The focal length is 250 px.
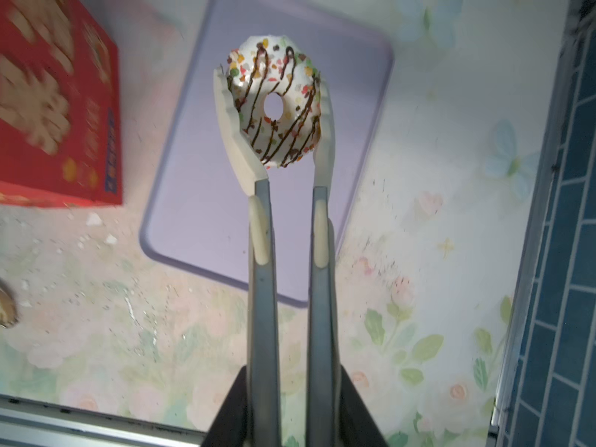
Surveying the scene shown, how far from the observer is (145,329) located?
34.3 cm

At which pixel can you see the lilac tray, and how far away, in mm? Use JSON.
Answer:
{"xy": [196, 174], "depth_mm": 352}

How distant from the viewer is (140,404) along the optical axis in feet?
1.114

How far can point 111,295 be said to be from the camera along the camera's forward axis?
1.120 feet

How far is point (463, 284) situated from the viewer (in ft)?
1.264

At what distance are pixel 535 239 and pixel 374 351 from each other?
1.103ft

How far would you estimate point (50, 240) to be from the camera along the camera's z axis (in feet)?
1.106

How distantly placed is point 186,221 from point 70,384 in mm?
270

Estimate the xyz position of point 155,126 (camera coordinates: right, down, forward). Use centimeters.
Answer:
(-20.1, -12.7, 35.3)

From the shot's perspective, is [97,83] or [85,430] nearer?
[97,83]

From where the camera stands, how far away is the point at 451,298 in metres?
0.383

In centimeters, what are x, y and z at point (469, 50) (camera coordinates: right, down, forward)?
(25.4, -24.2, 39.7)

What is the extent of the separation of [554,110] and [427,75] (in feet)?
0.707

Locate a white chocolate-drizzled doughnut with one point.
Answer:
[275, 104]

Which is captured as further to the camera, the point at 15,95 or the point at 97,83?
the point at 97,83

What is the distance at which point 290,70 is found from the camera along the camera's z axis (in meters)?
0.145

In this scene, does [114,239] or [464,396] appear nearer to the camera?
[114,239]

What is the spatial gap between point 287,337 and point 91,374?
281mm

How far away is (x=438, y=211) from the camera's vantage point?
15.16 inches
